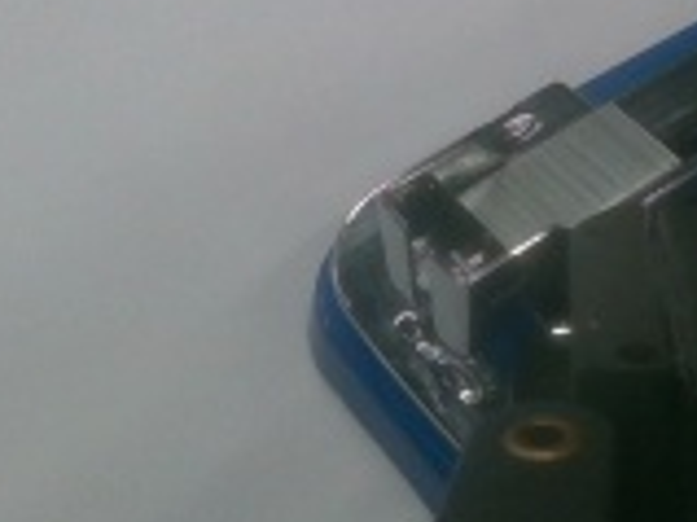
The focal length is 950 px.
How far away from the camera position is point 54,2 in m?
0.185

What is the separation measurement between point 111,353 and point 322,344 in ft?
0.100

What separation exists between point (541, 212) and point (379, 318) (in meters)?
0.030

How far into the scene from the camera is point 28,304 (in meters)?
0.147

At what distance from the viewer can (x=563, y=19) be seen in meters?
0.166

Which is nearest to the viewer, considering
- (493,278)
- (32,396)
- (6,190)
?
(493,278)

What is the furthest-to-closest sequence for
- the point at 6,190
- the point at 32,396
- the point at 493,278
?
the point at 6,190 > the point at 32,396 > the point at 493,278

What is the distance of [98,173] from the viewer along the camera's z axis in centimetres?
16.0

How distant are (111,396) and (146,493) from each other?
1.5 centimetres

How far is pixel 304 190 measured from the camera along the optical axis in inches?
5.98

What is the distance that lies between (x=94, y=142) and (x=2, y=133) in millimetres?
15

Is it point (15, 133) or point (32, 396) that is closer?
point (32, 396)

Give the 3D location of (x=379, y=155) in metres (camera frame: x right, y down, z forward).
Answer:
(0.005, -0.017, 0.154)

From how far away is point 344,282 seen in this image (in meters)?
0.121

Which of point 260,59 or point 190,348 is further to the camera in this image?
point 260,59

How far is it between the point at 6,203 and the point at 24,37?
38mm

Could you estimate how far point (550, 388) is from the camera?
8.5cm

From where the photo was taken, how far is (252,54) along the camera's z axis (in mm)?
171

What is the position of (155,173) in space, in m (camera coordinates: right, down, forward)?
(-0.029, -0.014, 0.158)

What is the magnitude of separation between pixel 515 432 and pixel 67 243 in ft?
0.325

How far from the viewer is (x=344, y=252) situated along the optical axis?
12.4 centimetres

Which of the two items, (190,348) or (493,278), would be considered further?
(190,348)

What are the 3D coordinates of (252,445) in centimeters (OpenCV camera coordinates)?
(-1.2, 2.4, 12.9)
